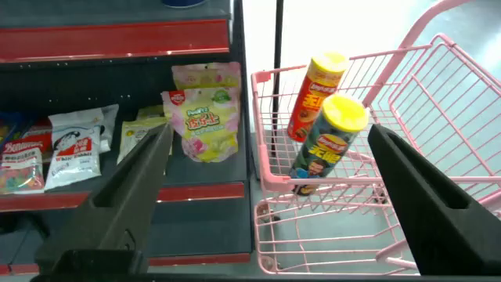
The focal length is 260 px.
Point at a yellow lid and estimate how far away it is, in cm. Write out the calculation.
Pixel: (343, 110)
Edges: (323, 102), (366, 124)
Span in pixels = sqrt((366 - 323)**2 + (124 - 102)**2) = 48 px
Actual span ~ 6.6 cm
Distance = focal length * actual span / span in pixels = 260 * 6.6 / 48 = 35.8 cm
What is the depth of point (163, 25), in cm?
31.9
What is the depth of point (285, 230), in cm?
107.2
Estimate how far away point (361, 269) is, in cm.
96.9
